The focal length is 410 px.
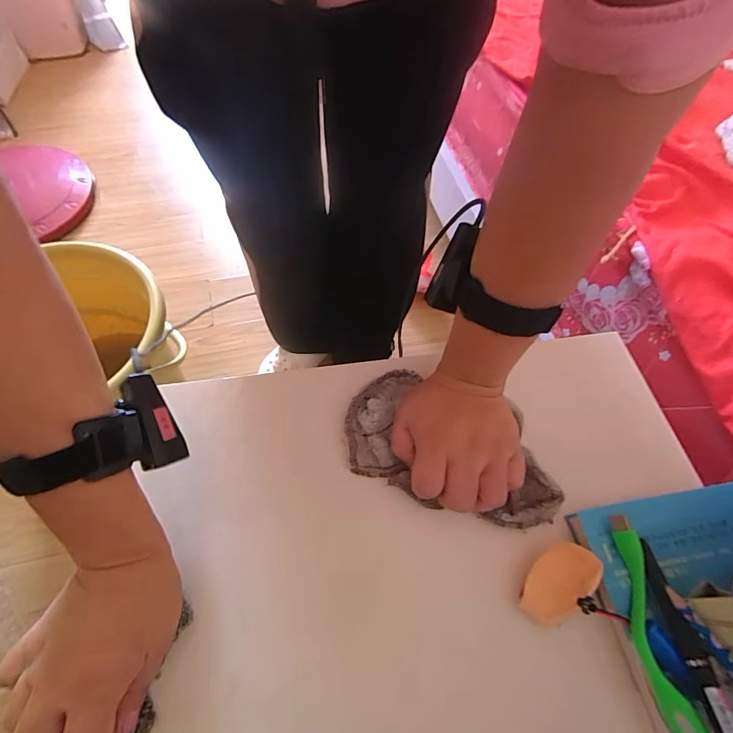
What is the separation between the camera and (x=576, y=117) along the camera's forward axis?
8.01 inches

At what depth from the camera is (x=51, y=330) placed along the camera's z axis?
0.21m

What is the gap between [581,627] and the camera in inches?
12.38

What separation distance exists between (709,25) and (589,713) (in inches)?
16.14

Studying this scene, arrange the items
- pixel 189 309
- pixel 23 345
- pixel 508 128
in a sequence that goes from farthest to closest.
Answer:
pixel 189 309, pixel 508 128, pixel 23 345

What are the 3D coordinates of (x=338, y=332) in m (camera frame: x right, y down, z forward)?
(-0.057, -0.065, 0.802)

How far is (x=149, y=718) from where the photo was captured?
0.811 ft

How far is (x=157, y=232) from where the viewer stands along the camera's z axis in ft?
3.74

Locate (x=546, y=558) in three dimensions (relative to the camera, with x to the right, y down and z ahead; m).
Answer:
(0.137, 0.147, 0.309)

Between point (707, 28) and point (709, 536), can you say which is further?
point (709, 536)

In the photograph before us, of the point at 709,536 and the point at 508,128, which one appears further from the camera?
the point at 508,128

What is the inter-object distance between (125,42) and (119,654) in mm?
2150

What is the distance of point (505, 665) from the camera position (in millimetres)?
348

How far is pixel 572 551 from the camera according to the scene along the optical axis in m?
0.31

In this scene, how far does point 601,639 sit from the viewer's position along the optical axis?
300 mm

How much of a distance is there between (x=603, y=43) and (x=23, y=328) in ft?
0.96

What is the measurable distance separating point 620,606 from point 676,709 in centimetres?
5.8

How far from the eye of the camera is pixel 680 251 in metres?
0.49

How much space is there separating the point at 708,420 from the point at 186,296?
1.04 meters

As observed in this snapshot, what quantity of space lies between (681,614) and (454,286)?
0.873 feet

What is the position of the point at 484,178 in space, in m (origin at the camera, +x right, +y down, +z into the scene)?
(0.232, -0.369, 0.831)

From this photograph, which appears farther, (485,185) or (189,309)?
(189,309)

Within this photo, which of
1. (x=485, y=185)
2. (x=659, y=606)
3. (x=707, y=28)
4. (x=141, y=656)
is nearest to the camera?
(x=707, y=28)
